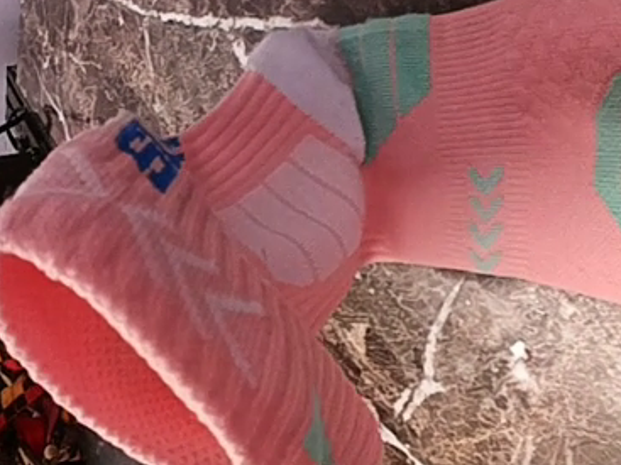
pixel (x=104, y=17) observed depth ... 39.6cm
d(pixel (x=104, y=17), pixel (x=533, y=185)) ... 35.4cm
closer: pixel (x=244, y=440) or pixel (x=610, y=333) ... pixel (x=244, y=440)
